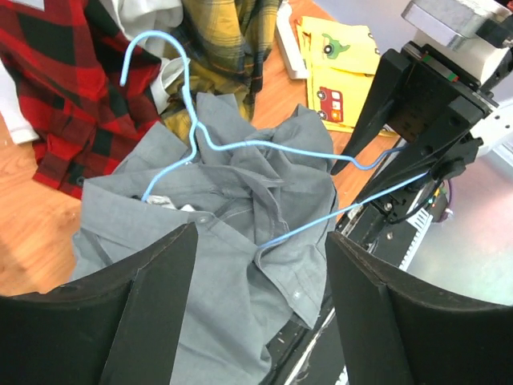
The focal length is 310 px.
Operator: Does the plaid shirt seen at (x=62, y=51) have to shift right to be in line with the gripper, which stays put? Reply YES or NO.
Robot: YES.
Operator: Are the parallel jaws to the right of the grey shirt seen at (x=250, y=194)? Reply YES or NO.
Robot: YES.
